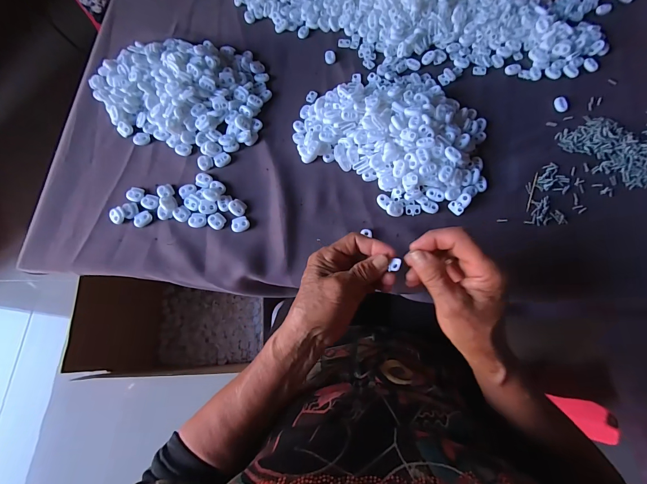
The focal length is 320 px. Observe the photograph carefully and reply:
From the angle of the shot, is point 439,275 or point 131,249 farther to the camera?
point 131,249

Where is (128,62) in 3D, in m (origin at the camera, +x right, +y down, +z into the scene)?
(-0.281, -0.260, 0.457)

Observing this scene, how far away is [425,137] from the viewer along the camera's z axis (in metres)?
0.394

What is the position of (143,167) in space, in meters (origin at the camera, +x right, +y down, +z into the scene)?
(-0.243, -0.100, 0.429)

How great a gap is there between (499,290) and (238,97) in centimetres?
40.2

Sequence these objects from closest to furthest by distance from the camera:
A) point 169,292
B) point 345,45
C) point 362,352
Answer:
point 362,352, point 345,45, point 169,292

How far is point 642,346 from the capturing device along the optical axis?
48.8 cm

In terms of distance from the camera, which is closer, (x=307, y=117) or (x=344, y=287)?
(x=344, y=287)

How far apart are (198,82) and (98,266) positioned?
274 mm

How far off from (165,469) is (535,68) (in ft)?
2.164

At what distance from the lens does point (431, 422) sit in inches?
10.55

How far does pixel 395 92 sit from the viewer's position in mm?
419

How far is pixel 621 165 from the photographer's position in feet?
1.341

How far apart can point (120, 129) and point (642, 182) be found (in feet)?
2.263

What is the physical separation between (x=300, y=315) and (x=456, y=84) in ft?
1.316

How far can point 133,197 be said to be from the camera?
410mm

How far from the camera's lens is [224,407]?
28.9cm

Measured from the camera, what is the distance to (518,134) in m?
0.432

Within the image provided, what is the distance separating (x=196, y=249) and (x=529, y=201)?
42.1cm

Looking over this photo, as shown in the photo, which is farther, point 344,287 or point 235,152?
point 235,152

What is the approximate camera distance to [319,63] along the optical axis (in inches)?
18.82

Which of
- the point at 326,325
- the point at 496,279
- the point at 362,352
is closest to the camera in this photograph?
the point at 496,279

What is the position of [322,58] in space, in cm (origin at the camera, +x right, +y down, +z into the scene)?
(-0.1, -27.7, 47.9)
